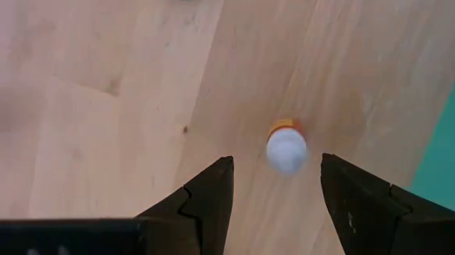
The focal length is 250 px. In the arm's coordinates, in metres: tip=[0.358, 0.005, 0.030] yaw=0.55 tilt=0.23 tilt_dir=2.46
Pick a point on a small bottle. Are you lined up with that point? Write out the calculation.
Small bottle: at (286, 146)
Going straight down, the gripper lands at: (275, 161)
Error right in the picture ≈ 0.004 m
Error up in the picture ≈ 0.007 m
Picture right, in the arm's axes = (cos(yaw), sin(yaw)) = (cos(0.55), sin(0.55)) = (0.853, 0.523)
Picture up, in the arm's axes = (-sin(yaw), cos(yaw)) = (-0.523, 0.853)
Move = error right * picture right + error up * picture up = 0.004 * (0.853, 0.523) + 0.007 * (-0.523, 0.853) = (0.000, 0.008) m
New position = tip + move = (0.358, 0.005) + (0.000, 0.008) = (0.358, 0.013) m
Distance to move = sqrt(0.000^2 + 0.008^2) = 0.008 m
Lined up (within 0.02 m)? 0.008 < 0.02, so yes
